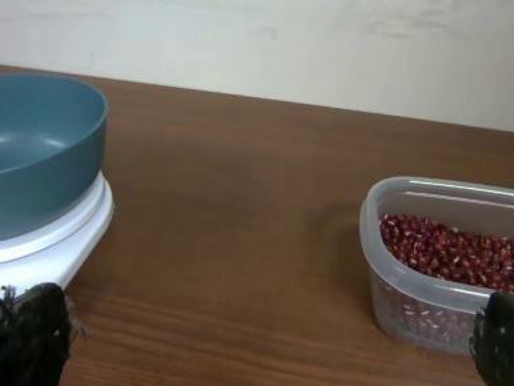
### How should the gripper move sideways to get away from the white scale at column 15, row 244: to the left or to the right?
right

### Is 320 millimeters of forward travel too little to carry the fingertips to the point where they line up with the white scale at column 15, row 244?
no

